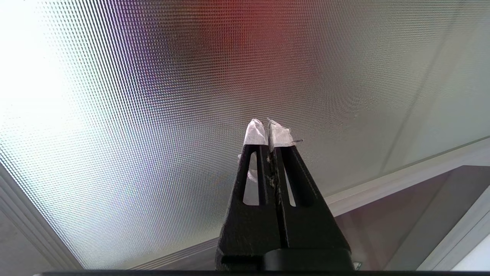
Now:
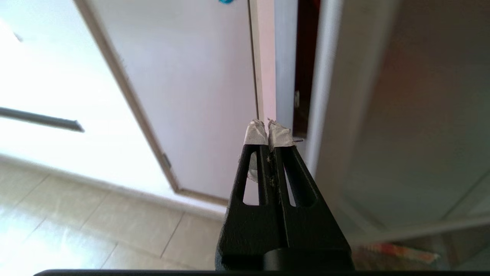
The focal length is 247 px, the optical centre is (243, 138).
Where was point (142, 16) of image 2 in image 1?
out of view
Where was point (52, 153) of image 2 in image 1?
out of view
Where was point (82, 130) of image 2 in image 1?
out of view
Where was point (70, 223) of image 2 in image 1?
out of view
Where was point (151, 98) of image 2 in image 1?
out of view
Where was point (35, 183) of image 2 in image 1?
out of view
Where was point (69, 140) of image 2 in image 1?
out of view
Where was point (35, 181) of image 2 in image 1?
out of view
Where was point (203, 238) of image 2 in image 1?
out of view
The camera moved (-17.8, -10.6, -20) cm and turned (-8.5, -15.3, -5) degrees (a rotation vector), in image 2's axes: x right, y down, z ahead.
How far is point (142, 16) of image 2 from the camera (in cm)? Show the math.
Same point in image 1: out of view, so can't triangulate
Depth by eye ~ 72.9 cm
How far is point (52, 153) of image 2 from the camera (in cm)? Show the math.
Same point in image 1: out of view, so can't triangulate
Depth by eye ~ 166.4 cm
